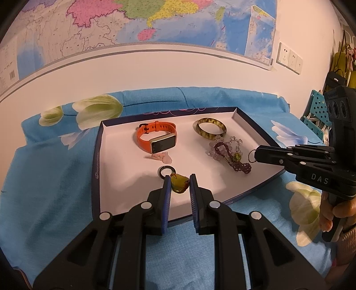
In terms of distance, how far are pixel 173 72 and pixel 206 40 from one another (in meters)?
0.119

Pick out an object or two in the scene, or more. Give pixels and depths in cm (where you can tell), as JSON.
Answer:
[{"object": "dark bead string", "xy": [232, 156]}, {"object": "green pendant", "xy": [179, 185], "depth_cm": 11.9}]

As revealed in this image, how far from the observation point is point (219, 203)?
7.9 centimetres

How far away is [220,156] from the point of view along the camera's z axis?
0.681ft

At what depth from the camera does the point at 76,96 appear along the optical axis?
0.240 meters

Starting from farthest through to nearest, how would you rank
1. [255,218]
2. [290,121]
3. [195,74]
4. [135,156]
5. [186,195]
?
[290,121] > [195,74] > [135,156] > [186,195] > [255,218]

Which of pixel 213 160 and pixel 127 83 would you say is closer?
pixel 213 160

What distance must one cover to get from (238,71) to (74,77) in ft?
1.430

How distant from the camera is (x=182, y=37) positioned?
23.9cm

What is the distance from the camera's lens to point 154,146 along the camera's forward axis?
197mm

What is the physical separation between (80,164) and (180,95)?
0.257 m

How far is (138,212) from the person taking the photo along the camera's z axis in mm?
72

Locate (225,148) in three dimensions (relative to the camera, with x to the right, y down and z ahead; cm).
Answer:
(7.5, 0.7, 21.3)

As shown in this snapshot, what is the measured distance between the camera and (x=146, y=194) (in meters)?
0.156

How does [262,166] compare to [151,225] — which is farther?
[262,166]

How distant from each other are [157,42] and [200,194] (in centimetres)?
29.6

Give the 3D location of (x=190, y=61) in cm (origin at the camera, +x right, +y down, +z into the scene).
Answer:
(2.6, -19.7, 28.6)

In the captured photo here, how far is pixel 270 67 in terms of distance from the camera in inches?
13.97
